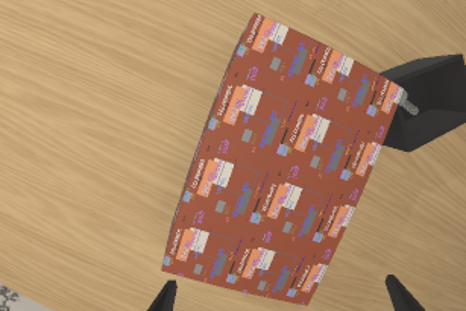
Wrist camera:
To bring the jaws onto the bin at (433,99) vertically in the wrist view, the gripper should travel 2.4 cm up.
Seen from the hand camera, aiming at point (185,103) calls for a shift up.
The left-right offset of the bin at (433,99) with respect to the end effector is 19.6 cm to the right.
